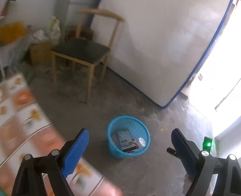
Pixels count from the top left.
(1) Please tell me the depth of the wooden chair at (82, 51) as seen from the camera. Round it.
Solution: around 70 centimeters
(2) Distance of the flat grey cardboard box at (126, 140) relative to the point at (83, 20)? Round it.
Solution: around 162 centimeters
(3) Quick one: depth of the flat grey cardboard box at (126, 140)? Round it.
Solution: around 62 centimeters
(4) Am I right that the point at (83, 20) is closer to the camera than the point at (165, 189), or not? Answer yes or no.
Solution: no
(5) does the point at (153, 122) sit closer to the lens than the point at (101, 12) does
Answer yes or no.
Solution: no
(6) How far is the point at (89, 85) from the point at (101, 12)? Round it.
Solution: around 62 centimeters
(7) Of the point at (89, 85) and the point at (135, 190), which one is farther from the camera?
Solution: the point at (89, 85)
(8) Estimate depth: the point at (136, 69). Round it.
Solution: around 117 centimeters
